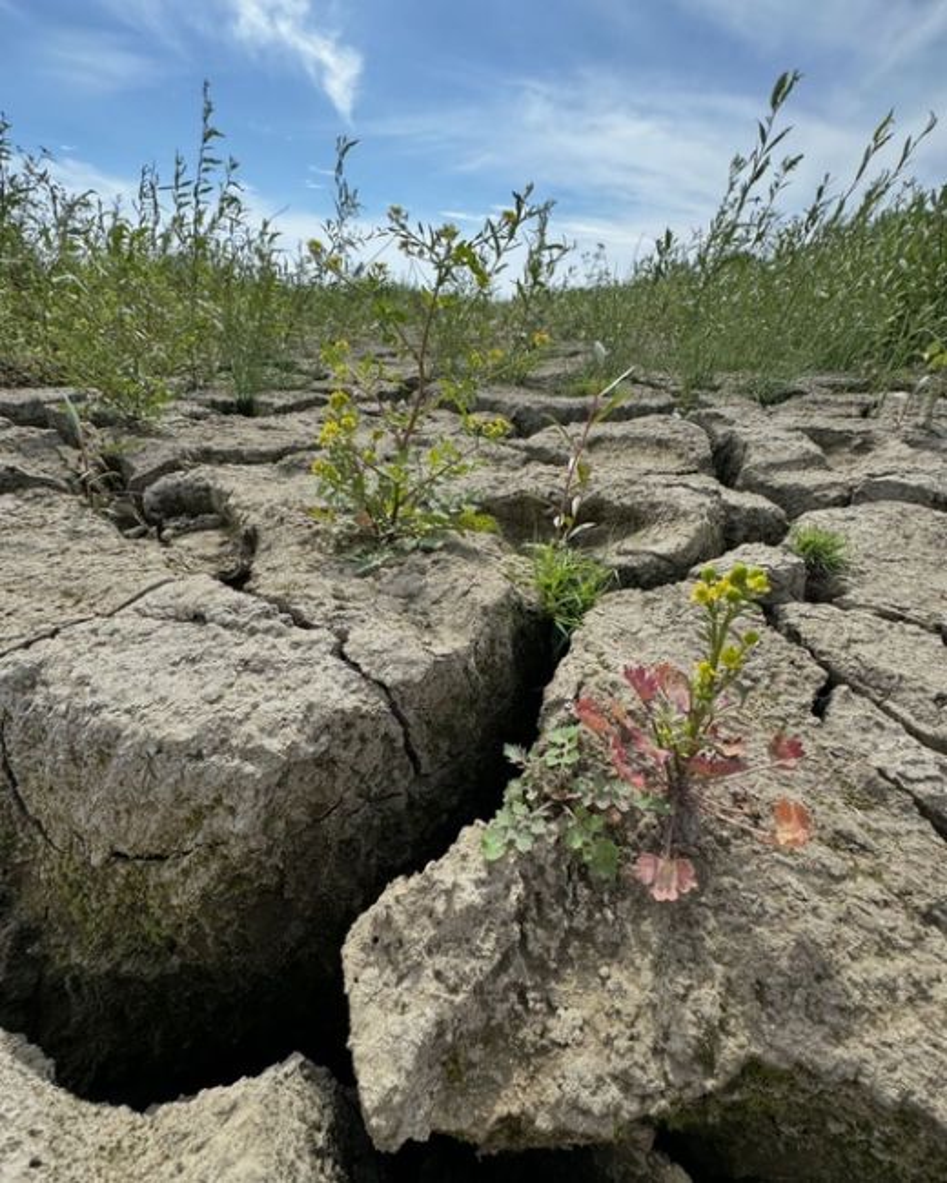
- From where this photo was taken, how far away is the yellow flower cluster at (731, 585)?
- Around 18.5 in.
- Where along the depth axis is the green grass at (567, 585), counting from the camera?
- 26.7 in or so.
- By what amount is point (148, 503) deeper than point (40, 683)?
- By about 10.3 in.
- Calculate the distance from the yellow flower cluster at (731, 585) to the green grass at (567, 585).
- It's about 8.5 in.
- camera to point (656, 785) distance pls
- It's 19.9 in away.
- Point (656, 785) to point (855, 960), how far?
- About 4.7 in.
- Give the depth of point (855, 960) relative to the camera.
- Roughly 17.8 in from the viewpoint.
